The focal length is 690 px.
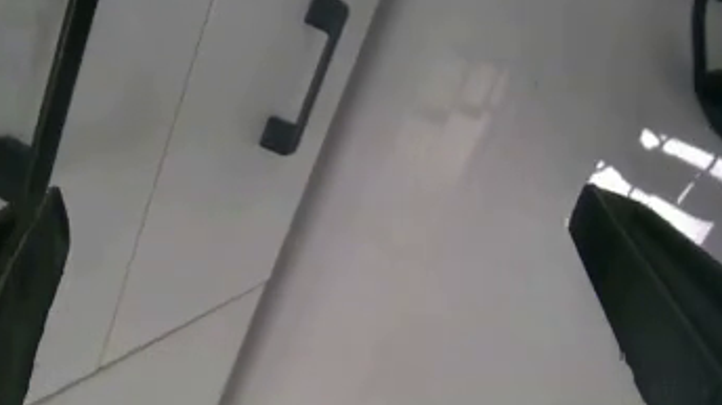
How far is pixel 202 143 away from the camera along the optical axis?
0.367 meters

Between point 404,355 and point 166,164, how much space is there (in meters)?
0.381

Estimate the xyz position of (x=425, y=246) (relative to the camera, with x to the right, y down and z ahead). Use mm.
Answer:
(56, 41, 643)

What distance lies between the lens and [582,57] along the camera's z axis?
588 millimetres

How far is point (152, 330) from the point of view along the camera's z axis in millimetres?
405

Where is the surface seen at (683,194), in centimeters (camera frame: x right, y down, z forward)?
(24.9, -0.6, 57.2)

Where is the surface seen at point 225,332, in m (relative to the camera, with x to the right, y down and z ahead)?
(-0.103, 0.099, 0.508)

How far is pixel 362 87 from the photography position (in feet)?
2.129

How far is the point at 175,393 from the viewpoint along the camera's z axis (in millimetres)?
480

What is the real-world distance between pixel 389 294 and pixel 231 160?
0.296m

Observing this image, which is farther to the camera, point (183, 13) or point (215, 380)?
point (215, 380)

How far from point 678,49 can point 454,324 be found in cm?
28.7

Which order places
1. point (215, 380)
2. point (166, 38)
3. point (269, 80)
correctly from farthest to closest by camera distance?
1. point (215, 380)
2. point (269, 80)
3. point (166, 38)

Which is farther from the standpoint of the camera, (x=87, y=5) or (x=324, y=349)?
(x=324, y=349)

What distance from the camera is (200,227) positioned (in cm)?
40.5

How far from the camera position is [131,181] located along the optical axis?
0.324m

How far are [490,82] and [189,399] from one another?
363mm

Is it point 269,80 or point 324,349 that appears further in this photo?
point 324,349

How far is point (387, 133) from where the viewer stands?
645 mm

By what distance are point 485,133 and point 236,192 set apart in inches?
10.64

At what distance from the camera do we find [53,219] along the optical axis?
11.6 centimetres

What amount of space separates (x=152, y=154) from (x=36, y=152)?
87 mm

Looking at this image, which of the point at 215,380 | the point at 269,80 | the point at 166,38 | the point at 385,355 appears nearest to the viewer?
the point at 166,38
